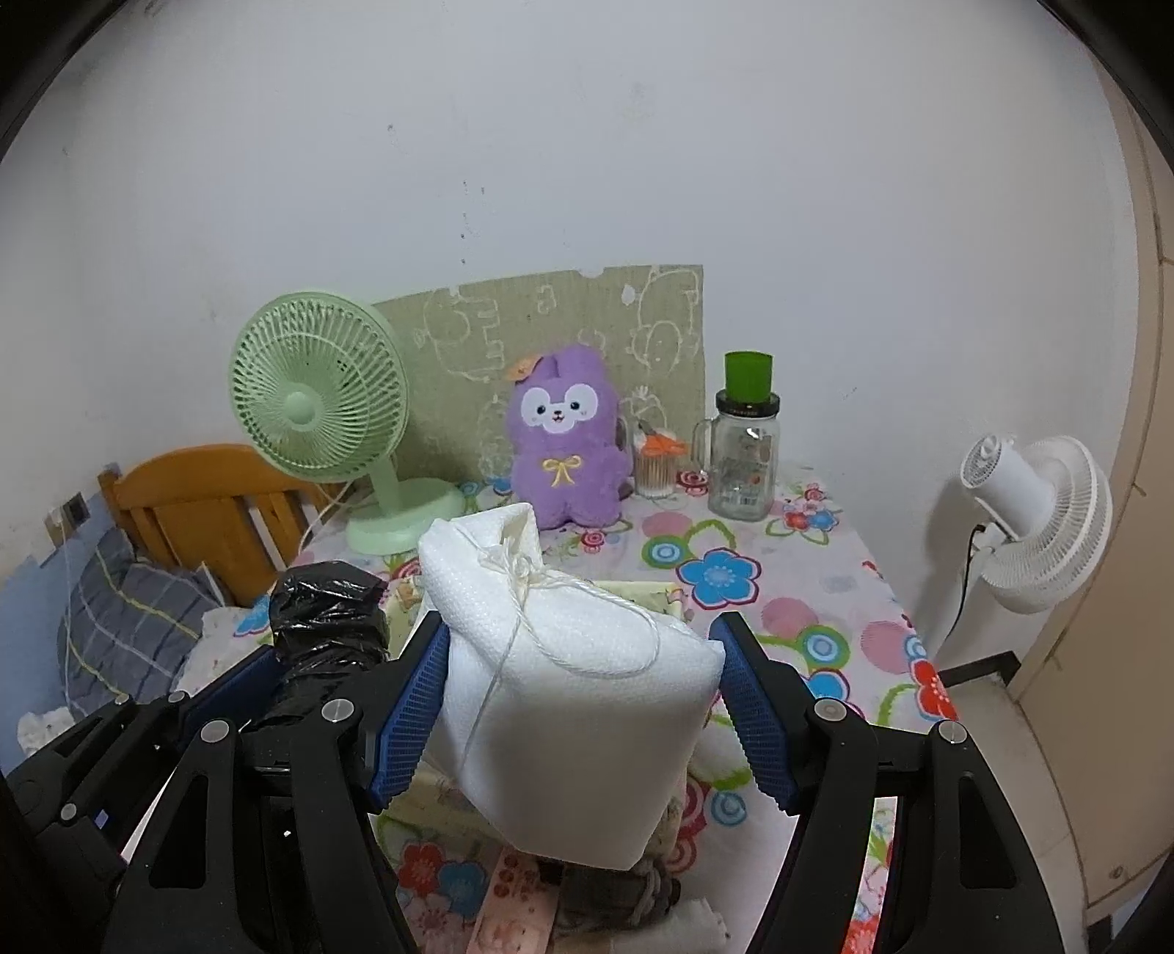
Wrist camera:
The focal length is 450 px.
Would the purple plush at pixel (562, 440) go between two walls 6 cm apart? nope
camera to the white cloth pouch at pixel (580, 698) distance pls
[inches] 3.5
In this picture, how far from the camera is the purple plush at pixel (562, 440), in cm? 49.9
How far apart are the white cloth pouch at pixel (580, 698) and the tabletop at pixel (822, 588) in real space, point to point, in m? 0.379
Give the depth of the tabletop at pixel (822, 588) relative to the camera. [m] 0.386
